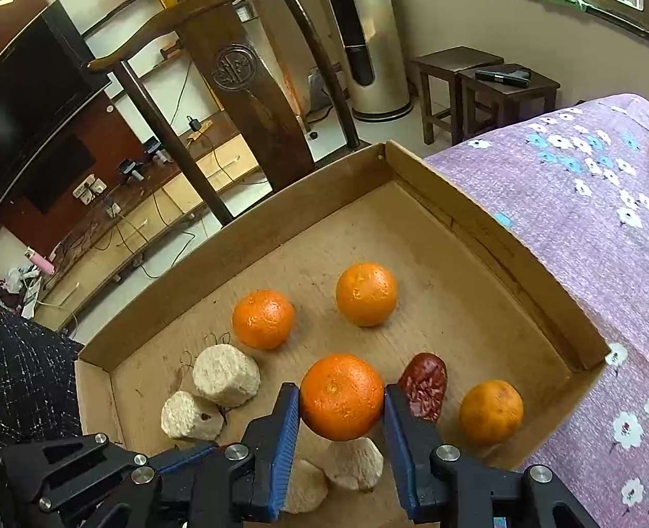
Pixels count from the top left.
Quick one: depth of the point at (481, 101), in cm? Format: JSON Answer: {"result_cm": 122.1}
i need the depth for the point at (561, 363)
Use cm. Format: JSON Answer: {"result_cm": 14.1}
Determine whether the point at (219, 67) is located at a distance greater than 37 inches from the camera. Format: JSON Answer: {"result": false}
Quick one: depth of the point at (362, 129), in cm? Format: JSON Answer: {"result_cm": 174.0}
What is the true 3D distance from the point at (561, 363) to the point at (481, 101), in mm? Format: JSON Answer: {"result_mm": 1495}
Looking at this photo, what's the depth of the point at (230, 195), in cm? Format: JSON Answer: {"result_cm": 167.3}
